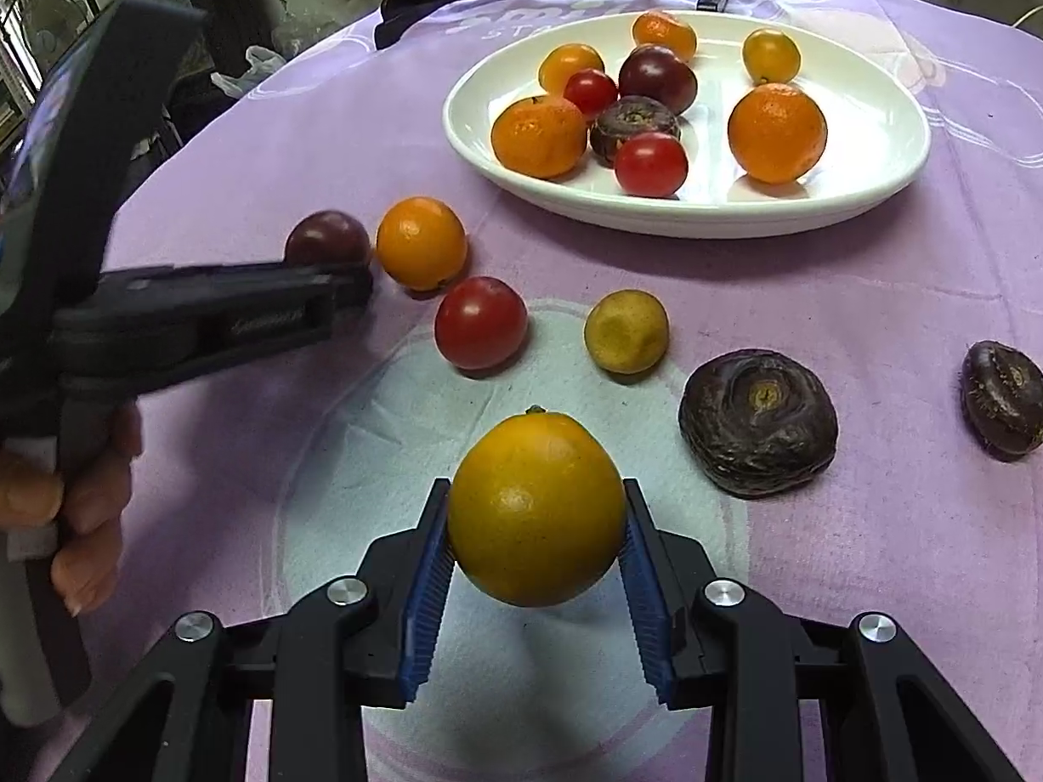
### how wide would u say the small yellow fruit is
About 0.027 meters.

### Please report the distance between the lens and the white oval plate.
Looks like 0.205 meters.

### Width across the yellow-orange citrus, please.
Roughly 0.038 meters.

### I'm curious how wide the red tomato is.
Close to 0.033 meters.

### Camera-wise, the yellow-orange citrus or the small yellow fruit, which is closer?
The yellow-orange citrus sits closer.

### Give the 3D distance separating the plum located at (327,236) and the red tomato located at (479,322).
0.087 meters

